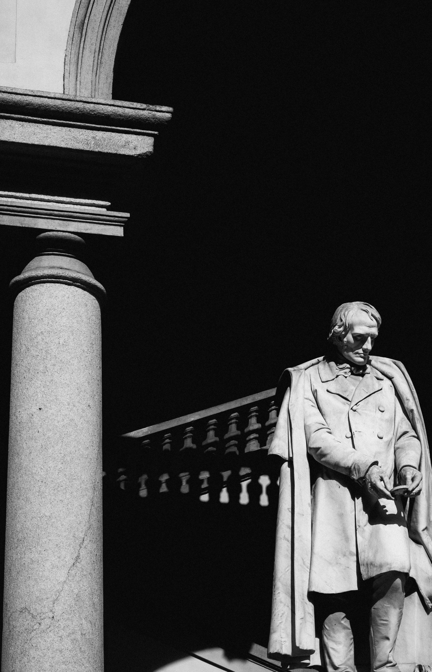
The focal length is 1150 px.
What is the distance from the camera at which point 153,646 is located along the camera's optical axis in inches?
364

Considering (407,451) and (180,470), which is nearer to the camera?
(407,451)

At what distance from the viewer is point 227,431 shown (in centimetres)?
1030

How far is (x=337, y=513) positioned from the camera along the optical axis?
7.07m

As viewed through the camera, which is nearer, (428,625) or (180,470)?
(428,625)

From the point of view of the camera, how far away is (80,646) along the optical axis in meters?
6.26

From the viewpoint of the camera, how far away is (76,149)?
7141 millimetres

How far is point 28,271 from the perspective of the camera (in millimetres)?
6871

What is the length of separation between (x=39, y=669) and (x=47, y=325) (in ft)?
6.38

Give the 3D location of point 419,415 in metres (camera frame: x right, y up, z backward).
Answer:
(1.33, -0.52, -7.49)

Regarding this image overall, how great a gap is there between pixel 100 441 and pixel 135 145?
1906mm

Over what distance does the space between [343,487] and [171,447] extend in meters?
3.21

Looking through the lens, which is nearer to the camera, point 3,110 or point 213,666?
point 3,110

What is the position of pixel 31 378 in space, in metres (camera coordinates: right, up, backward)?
(-1.07, -0.24, -6.62)

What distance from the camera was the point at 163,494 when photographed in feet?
32.2

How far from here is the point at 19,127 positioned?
7090 millimetres

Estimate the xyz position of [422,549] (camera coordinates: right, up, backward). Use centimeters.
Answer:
(128, -133, -711)

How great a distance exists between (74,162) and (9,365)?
5.78 feet

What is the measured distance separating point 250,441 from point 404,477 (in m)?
3.18

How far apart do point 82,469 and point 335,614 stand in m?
1.77

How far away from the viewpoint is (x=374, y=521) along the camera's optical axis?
6988 mm
